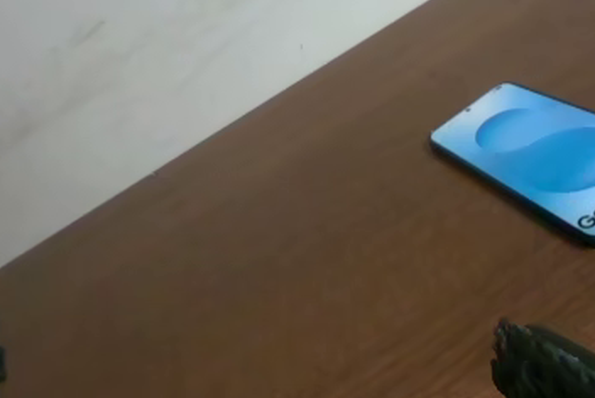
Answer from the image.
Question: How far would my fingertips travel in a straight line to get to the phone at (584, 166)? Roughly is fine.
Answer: About 28 cm

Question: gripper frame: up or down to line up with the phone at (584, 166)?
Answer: Down

